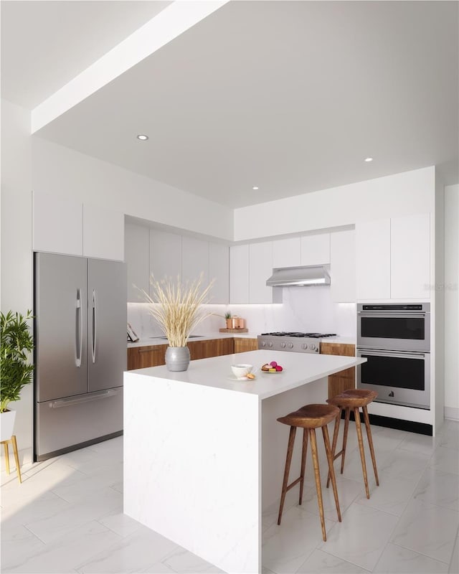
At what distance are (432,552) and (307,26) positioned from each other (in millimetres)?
2875

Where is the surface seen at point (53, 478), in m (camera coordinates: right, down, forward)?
(-1.35, 1.47, 3.01)

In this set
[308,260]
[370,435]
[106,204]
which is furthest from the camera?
[308,260]

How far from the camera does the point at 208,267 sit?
5.79 m

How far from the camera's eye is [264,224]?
17.8 feet

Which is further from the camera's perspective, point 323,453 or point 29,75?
point 323,453

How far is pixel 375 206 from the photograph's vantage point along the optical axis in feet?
14.6

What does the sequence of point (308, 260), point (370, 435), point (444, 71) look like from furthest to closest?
1. point (308, 260)
2. point (370, 435)
3. point (444, 71)

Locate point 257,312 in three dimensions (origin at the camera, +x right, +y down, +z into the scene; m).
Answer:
(0.44, 0.40, 6.20)

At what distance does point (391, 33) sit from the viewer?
2102mm

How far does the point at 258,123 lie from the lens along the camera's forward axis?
10.2 ft

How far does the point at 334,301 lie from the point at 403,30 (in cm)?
331

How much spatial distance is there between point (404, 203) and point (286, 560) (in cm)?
357

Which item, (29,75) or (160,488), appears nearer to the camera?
(160,488)

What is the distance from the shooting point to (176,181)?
14.7 ft

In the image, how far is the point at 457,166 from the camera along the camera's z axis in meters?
4.04

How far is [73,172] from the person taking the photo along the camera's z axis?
3.65m

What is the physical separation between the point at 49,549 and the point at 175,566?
0.72 m

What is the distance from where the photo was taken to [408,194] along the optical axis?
4.20 m

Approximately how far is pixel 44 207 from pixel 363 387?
3.75 metres

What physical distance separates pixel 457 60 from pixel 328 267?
9.96ft

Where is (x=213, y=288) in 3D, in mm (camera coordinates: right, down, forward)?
(-243, 16, 5887)

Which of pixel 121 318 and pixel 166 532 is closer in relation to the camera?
pixel 166 532
